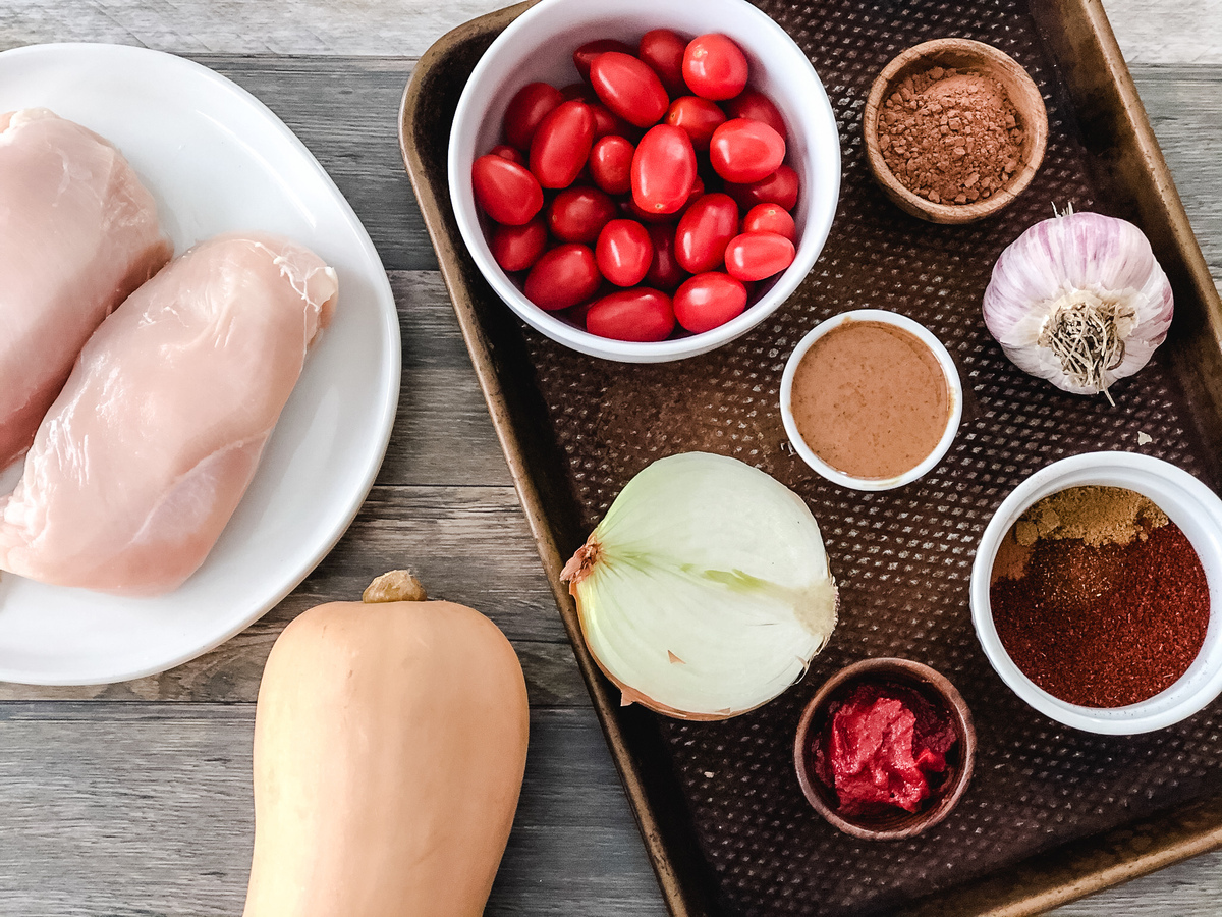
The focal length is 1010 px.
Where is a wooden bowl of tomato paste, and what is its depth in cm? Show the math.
Pixel: (884, 748)
Edges: (827, 819), (945, 678)
Span in pixels = √((945 - 827)² + (819 - 678)²) = 184 px
Physical span ≈ 6.4 cm
Distance = focal length · physical span / span in pixels = 1010 · 6.4 / 184 = 35.1 cm
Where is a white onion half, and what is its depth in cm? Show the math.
Pixel: (704, 587)
Edges: (679, 716), (726, 457)
Span in pixels = √((726 - 679)² + (716 - 457)²) = 263 px
Physical span ≈ 8.4 cm
Distance = focal length · physical span / span in pixels = 1010 · 8.4 / 263 = 32.3 cm
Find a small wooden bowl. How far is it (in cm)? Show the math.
Pixel: (961, 62)
Edges: (921, 216), (991, 45)
Span in pixels = √((991 - 921)² + (216 - 45)²) = 185 px
Physical span ≈ 6.5 cm
Distance = focal length · physical span / span in pixels = 1010 · 6.5 / 185 = 35.5 cm
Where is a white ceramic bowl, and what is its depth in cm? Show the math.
Pixel: (941, 362)
Edges: (789, 436), (953, 362)
Span in pixels = √((953 - 789)² + (436 - 362)²) = 180 px
Physical span ≈ 6.4 cm
Distance = focal length · physical span / span in pixels = 1010 · 6.4 / 180 = 35.9 cm
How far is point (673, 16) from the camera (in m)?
0.346
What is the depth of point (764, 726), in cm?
37.4
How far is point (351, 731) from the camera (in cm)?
34.2
